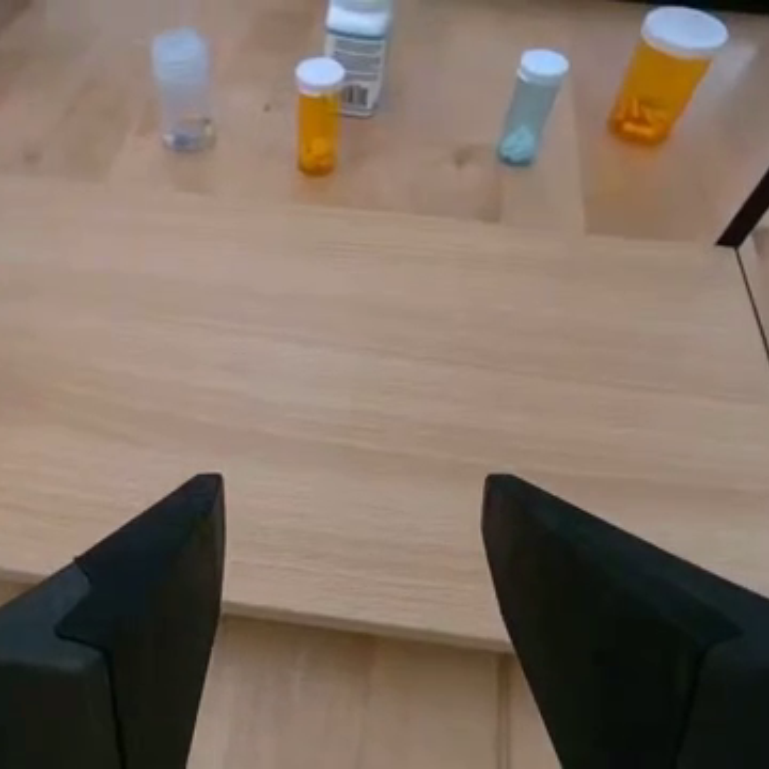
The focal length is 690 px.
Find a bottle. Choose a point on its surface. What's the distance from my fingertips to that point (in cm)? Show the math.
Where the fingertips would meet: at (351, 511), depth ≈ 11.0 cm
Bottle: at (541, 63), depth ≈ 37.7 cm
Ahead = object depth − fingertip depth = 37.7 − 11.0 = 26.7 cm
Right of the fingertips ≈ 12.9 cm
Down from the fingertips ≈ -19.9 cm
Total distance = √(ahead² + right² + down²) = √(26.7² + 12.9² + (-19.9)²) = 35.7 cm
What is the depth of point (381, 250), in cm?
32.0
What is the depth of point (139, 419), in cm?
26.7
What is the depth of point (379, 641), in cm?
26.4
